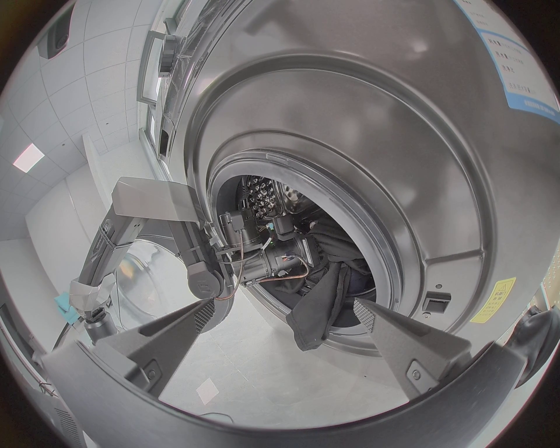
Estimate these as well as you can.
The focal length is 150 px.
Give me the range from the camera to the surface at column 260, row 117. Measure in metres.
0.104 m.
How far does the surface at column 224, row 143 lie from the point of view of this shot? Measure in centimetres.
14.6 cm.
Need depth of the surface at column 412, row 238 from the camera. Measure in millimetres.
79 mm.
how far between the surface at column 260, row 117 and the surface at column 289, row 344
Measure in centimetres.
65.4 cm.
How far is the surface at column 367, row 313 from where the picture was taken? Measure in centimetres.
7.7 cm.
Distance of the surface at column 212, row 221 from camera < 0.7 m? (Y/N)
Y.
